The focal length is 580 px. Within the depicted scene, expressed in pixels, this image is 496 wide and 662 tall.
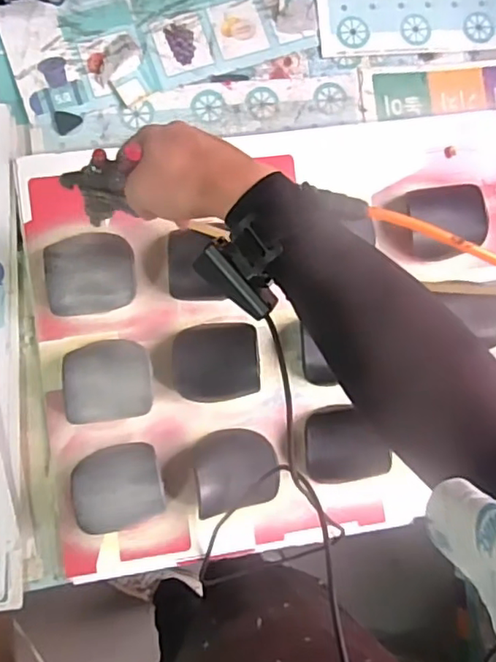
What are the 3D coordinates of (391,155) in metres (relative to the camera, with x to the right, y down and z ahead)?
(0.173, -0.216, 0.707)

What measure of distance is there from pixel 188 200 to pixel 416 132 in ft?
1.401

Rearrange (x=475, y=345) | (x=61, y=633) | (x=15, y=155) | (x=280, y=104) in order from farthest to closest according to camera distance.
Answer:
(x=61, y=633)
(x=280, y=104)
(x=15, y=155)
(x=475, y=345)

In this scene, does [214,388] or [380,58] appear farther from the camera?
[380,58]

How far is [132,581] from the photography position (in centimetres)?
136.5

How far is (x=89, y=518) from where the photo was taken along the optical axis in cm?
59.8

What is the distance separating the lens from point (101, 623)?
147.4 cm

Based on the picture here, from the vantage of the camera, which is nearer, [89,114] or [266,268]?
[266,268]

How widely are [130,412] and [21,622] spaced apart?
3.520 feet

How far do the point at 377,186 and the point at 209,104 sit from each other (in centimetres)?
22.5

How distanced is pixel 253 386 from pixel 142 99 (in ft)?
1.149

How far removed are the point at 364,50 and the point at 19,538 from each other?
692mm

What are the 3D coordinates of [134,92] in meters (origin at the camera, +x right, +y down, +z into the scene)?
(-0.132, -0.276, 0.638)

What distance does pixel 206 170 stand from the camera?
0.403m

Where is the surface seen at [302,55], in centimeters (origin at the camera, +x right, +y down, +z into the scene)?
(6.5, -33.6, 68.7)

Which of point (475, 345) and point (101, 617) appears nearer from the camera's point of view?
point (475, 345)

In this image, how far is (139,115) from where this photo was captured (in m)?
0.642

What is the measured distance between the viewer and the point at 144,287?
0.638m

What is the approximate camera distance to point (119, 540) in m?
0.642

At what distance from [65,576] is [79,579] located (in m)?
0.016

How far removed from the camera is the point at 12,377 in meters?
0.618

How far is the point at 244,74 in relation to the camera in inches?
26.41

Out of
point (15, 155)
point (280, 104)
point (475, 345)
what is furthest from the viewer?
point (280, 104)
